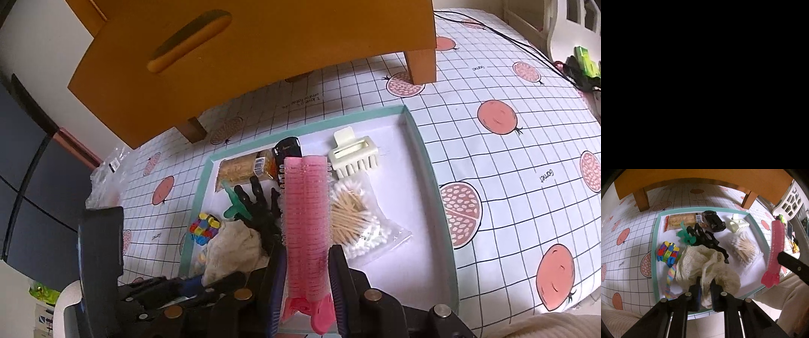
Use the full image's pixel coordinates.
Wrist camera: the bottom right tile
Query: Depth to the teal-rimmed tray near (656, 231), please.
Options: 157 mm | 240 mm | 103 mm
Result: 157 mm
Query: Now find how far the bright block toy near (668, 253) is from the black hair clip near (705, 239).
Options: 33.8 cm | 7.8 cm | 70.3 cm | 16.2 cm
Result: 7.8 cm
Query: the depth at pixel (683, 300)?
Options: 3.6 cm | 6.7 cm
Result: 6.7 cm
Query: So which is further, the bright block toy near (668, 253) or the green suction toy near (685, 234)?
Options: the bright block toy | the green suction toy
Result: the green suction toy
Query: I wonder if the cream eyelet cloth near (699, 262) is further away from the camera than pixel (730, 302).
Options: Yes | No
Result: Yes
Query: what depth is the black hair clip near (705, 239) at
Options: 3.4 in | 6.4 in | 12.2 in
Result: 6.4 in
